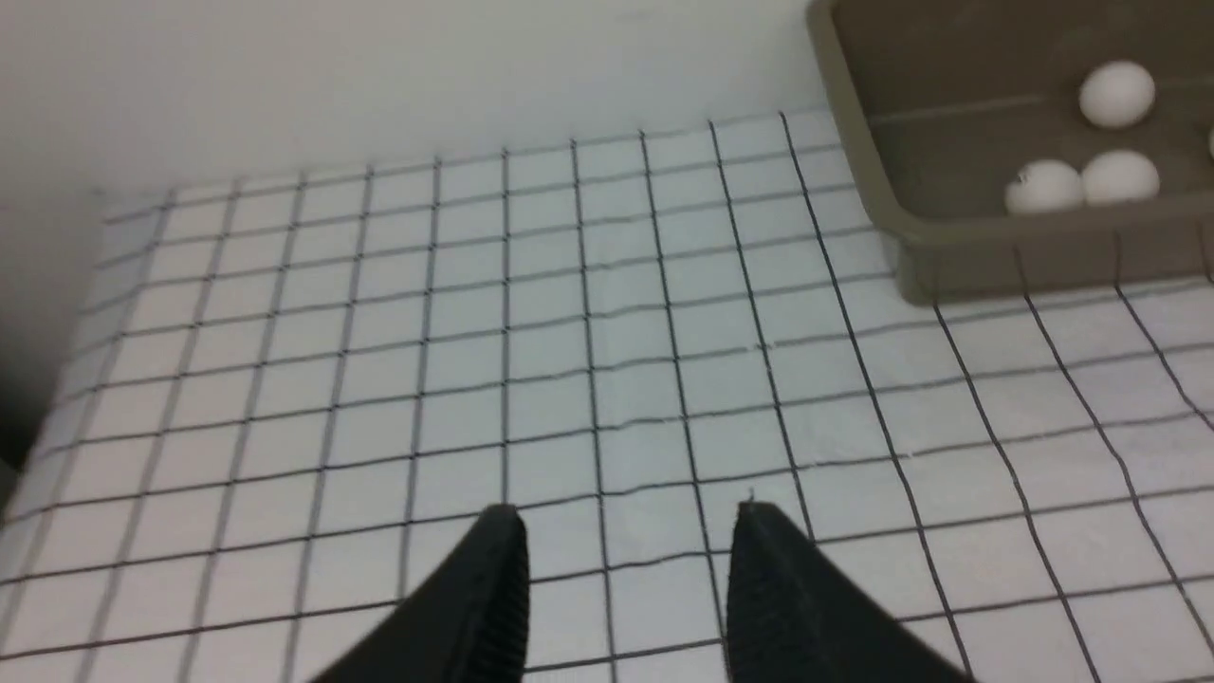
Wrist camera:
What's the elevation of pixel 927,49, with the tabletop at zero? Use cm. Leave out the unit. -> 5.7
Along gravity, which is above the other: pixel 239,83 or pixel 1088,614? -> pixel 239,83
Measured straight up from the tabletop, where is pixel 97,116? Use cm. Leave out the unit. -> 6.6
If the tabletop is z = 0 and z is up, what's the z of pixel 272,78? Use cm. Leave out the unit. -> 7.5
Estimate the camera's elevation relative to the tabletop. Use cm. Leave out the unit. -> 37.0
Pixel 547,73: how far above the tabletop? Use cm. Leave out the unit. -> 5.3
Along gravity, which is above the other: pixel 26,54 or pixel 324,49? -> pixel 26,54
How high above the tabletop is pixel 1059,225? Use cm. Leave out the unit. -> 8.4
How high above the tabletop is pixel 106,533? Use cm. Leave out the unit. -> 0.0
